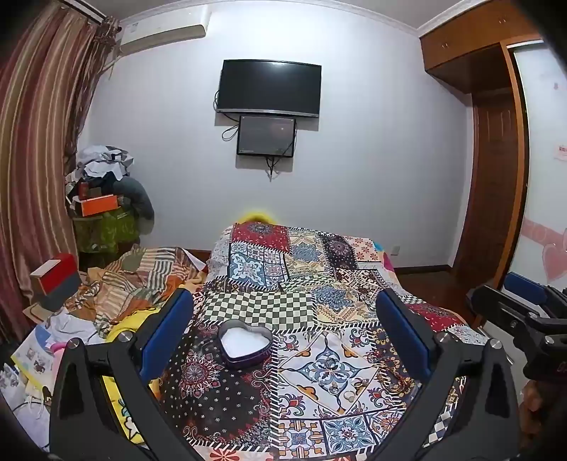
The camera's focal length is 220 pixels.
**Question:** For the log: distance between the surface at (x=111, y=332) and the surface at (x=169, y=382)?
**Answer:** Close to 21.7 cm.

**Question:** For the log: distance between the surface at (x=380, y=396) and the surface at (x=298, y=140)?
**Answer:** Close to 154.3 cm.

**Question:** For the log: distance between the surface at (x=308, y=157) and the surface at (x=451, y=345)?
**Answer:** Close to 159.0 cm.

